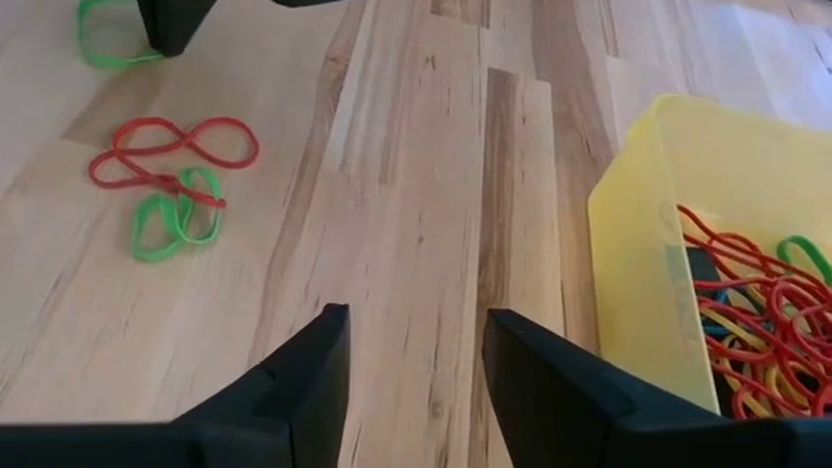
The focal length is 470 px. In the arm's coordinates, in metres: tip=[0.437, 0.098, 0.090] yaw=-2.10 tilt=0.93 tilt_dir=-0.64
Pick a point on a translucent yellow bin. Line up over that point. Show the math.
Translucent yellow bin: at (724, 161)
Spot straight below the gripper: (370, 412)
Offset right in the picture ≈ 0.182 m
Offset up in the picture ≈ 0.124 m
Picture right, in the arm's axes = (cos(yaw), sin(yaw)) = (cos(-2.10), sin(-2.10)) = (-0.505, -0.863)
Picture up, in the arm's axes = (-sin(yaw), cos(yaw)) = (0.863, -0.505)
Move = offset right × picture right + offset up × picture up = 0.182 × (-0.505, -0.863) + 0.124 × (0.863, -0.505) = (0.015, -0.220) m
Goal = tip + move = (0.437, 0.098) + (0.015, -0.220) = (0.452, -0.122) m
Distance to move = √(0.015² + (-0.220)²) = 0.221 m
Already lined up (within 0.02 m)? 0.221 ≥ 0.02, so no
